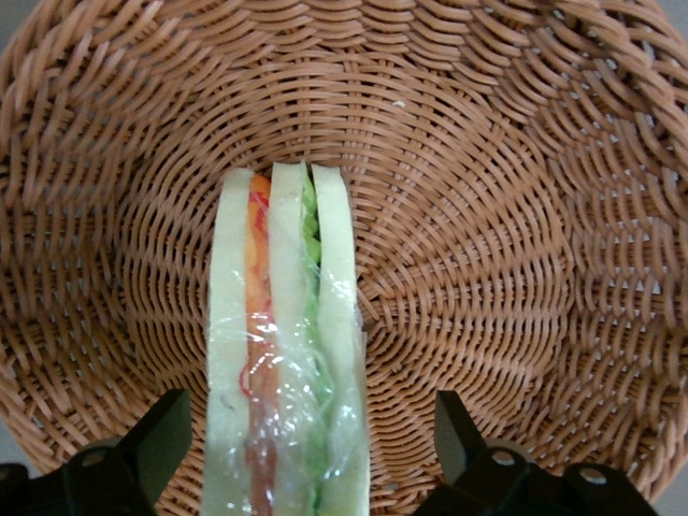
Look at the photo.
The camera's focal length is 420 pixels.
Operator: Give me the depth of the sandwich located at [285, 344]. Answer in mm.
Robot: 130 mm
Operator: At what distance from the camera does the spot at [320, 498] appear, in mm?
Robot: 122 mm
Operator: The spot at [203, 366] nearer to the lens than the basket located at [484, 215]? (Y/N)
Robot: N
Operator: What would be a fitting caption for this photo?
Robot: A plastic-wrapped sandwich lies in a round wicker basket in front of a black gripper.
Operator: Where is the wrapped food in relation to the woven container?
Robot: The wrapped sandwich is inside the wicker basket.
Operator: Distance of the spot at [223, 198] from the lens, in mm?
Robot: 151 mm
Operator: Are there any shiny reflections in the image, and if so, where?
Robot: Yes, there are bright glints on the clear plastic wrap.
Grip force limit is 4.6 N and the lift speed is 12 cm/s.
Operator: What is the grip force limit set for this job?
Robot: 4.6 N
